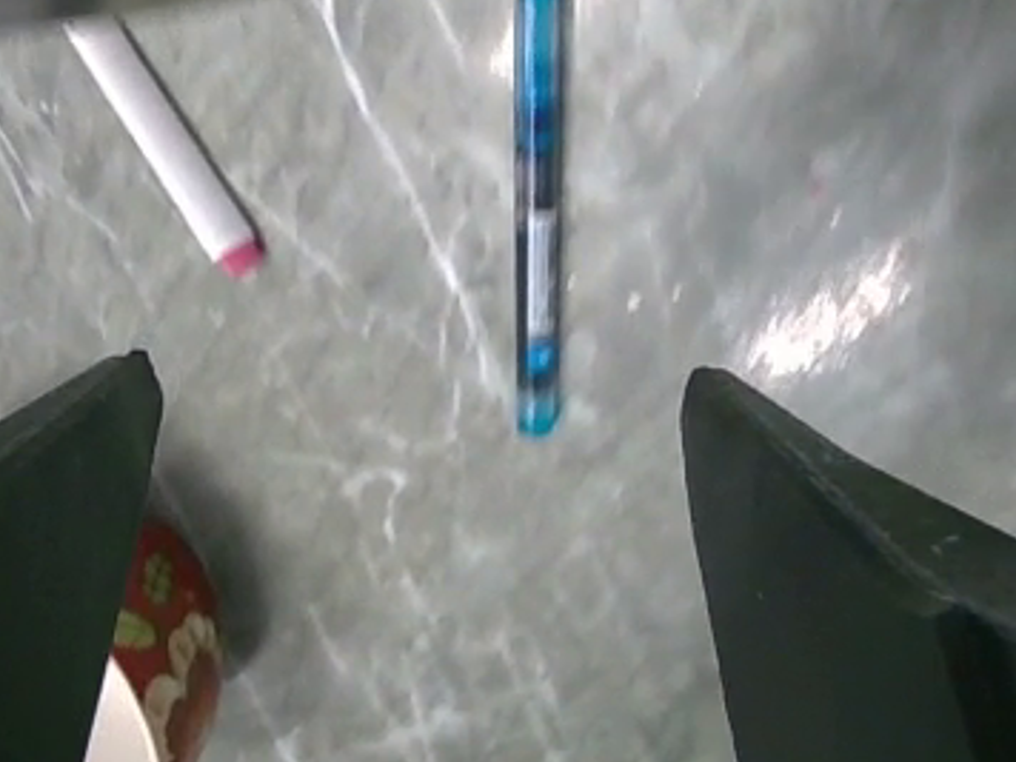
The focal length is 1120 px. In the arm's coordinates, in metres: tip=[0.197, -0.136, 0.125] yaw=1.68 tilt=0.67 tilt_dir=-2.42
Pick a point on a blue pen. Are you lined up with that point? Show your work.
Blue pen: pixel (540, 7)
Where the gripper would land if lowered vertically: (660, 174)
Error right in the picture ≈ -0.027 m
Error up in the picture ≈ 0.036 m
Picture right, in the arm's axes = (cos(yaw), sin(yaw)) = (cos(1.68), sin(1.68)) = (-0.109, 0.994)
Picture up, in the arm's axes = (-sin(yaw), cos(yaw)) = (-0.994, -0.109)
Move = error right × picture right + error up × picture up = -0.027 × (-0.109, 0.994) + 0.036 × (-0.994, -0.109) = (-0.033, -0.031) m
Goal = tip + move = (0.197, -0.136) + (-0.033, -0.031) = (0.164, -0.167) m
Distance to move = √((-0.033)² + (-0.031)²) = 0.045 m
Lined up (within 0.02 m)? 0.045 ≥ 0.02, so no
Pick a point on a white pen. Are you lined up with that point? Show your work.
White pen: pixel (109, 49)
Where the gripper would land if lowered vertically: (660, 174)
Error right in the picture ≈ -0.153 m
Error up in the picture ≈ 0.016 m
Picture right, in the arm's axes = (cos(yaw), sin(yaw)) = (cos(1.68), sin(1.68)) = (-0.109, 0.994)
Picture up, in the arm's axes = (-sin(yaw), cos(yaw)) = (-0.994, -0.109)
Move = error right × picture right + error up × picture up = -0.153 × (-0.109, 0.994) + 0.016 × (-0.994, -0.109) = (0.001, -0.154) m
Goal = tip + move = (0.197, -0.136) + (0.001, -0.154) = (0.198, -0.290) m
Distance to move = √(0.001² + (-0.154)²) = 0.154 m
Lined up (within 0.02 m)? 0.154 ≥ 0.02, so no
